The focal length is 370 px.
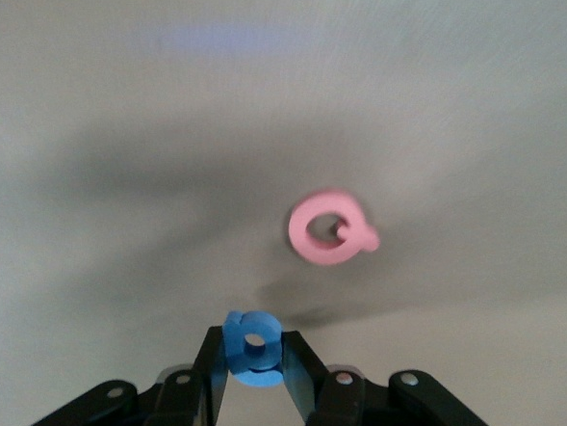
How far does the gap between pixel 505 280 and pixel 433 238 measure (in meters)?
0.042

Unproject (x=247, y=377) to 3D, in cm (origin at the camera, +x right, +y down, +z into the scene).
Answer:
(-1.4, 6.5, 14.7)

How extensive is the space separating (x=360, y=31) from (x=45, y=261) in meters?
0.178

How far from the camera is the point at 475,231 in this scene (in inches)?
6.42

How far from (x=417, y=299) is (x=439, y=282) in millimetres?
13

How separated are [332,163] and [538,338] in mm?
137

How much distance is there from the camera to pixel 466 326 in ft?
0.600

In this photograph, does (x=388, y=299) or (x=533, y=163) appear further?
(x=388, y=299)

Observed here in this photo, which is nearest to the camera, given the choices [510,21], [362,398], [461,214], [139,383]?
[362,398]

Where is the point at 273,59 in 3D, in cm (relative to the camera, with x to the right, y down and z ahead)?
(-0.4, -5.8, 14.0)

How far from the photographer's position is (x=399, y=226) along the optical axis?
0.539ft

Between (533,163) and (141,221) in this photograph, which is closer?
(533,163)

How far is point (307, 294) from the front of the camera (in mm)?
181

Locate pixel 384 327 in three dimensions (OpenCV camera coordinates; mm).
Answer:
(50, 57, 186)

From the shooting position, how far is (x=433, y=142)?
0.489ft

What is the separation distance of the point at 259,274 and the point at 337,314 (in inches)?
1.73

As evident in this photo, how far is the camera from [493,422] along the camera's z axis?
0.682ft

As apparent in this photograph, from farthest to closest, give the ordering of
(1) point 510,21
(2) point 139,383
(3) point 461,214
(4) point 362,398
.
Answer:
(2) point 139,383 → (3) point 461,214 → (1) point 510,21 → (4) point 362,398

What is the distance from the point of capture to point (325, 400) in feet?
0.329

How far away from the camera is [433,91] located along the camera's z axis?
141 mm

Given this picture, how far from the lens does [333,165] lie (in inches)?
6.11
